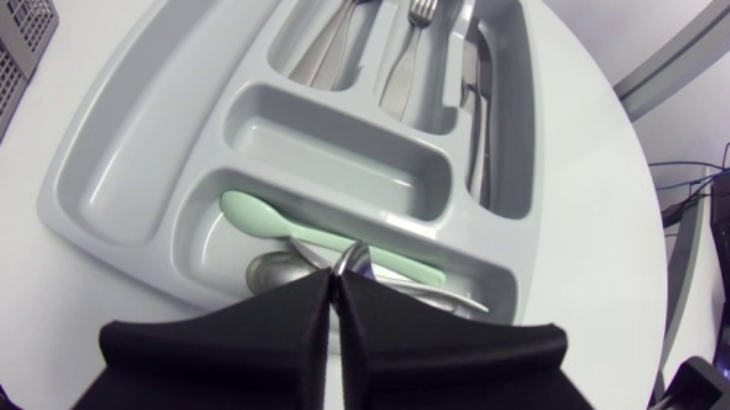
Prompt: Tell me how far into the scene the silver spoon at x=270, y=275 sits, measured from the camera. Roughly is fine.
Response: 17 cm

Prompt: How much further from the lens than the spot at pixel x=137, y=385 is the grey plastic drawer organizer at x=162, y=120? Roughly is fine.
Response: 15 cm

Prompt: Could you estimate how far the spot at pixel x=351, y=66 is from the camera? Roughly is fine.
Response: 24 cm

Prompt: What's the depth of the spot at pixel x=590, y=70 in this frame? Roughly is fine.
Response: 39 cm

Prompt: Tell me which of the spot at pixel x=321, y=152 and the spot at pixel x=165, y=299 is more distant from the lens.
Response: The spot at pixel x=321, y=152

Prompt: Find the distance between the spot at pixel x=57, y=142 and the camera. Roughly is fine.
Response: 15 cm

